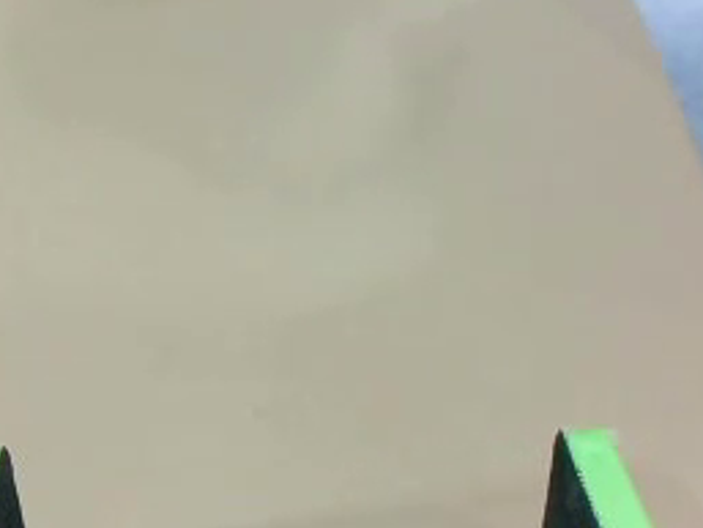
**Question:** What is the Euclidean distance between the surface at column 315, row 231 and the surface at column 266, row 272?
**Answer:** The 3D distance between the surface at column 315, row 231 and the surface at column 266, row 272 comes to 3.6 cm.

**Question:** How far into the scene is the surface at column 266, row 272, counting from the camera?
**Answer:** The depth of the surface at column 266, row 272 is 54.4 cm.

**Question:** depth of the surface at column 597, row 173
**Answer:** The distance between the camera and the surface at column 597, row 173 comes out to 57.3 cm.

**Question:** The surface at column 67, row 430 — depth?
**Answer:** In this image, the depth of the surface at column 67, row 430 is roughly 50.2 cm.

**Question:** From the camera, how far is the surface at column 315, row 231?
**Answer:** In camera coordinates, the surface at column 315, row 231 has a depth of 55.4 cm.

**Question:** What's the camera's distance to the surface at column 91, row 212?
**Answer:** Looking through the camera, the surface at column 91, row 212 is about 55.8 cm away.

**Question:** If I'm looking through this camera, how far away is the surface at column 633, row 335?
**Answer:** The camera sees the surface at column 633, row 335 at a depth of 53.0 cm.

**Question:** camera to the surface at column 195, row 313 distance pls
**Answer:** The surface at column 195, row 313 is at a depth of 53.2 cm.

